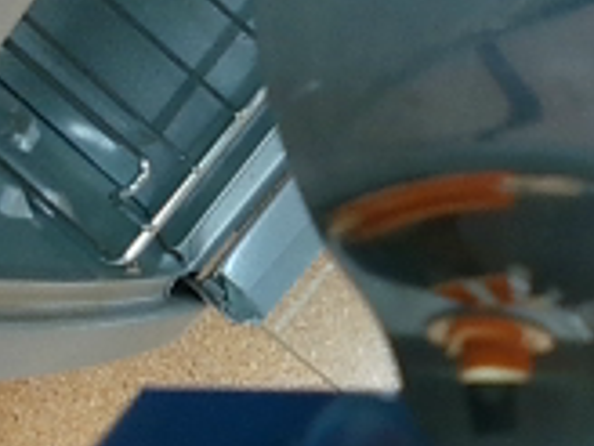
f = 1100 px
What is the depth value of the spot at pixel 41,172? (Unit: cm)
Estimated at 30.8 cm.
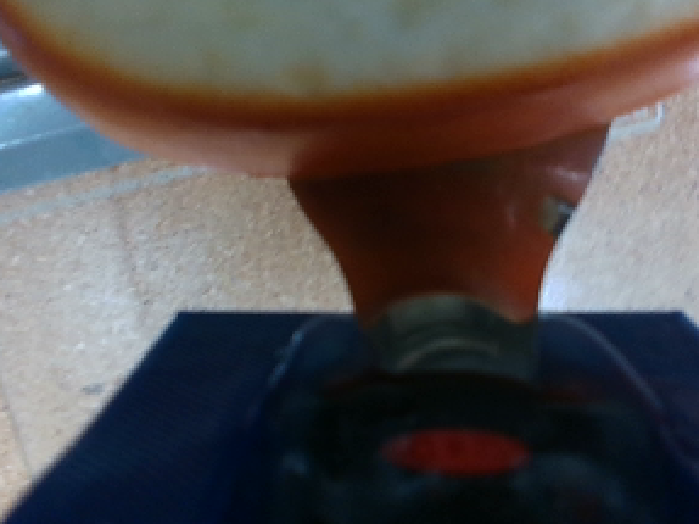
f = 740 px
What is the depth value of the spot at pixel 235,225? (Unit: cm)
Estimated at 24.1 cm.
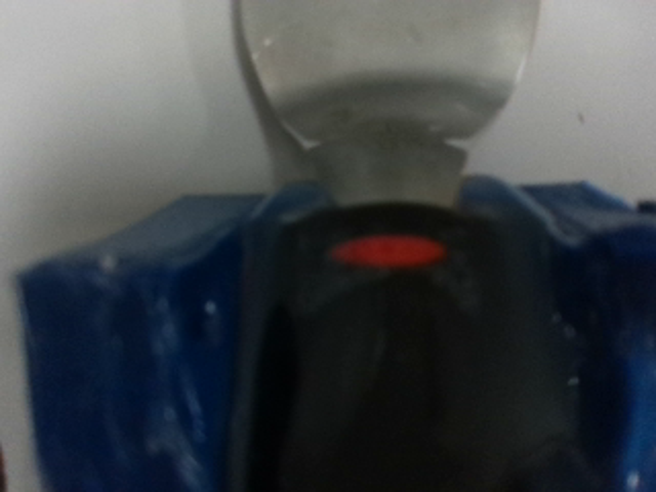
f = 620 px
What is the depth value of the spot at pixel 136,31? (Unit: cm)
Estimated at 26.8 cm.
